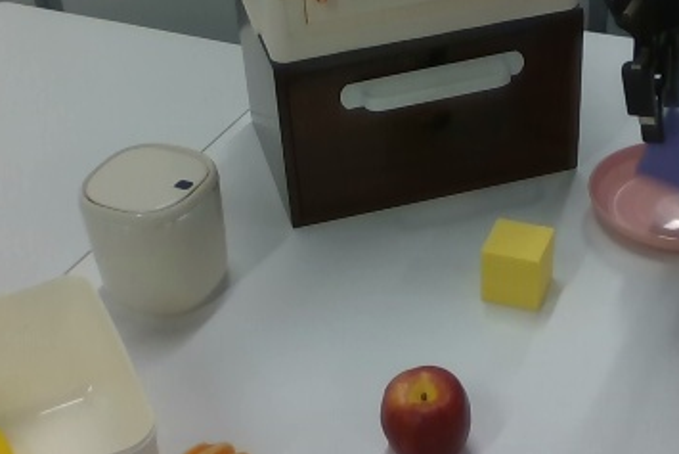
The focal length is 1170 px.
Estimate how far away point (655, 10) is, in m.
1.11
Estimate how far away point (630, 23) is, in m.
1.13
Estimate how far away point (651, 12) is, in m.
1.11
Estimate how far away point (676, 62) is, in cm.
119.8
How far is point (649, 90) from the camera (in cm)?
112.2
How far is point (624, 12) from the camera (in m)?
1.13
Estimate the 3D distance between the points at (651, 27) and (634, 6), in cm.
2.6
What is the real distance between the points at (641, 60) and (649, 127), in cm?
8.2
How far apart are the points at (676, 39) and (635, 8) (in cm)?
7.4
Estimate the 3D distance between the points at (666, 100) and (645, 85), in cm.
12.7
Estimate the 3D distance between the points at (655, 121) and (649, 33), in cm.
9.4
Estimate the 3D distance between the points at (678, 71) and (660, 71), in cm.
6.9
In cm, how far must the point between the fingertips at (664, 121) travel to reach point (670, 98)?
3.4
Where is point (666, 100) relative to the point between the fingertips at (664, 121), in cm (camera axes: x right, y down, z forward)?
0.9, -2.3, 2.4
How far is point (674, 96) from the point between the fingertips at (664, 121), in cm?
3.5
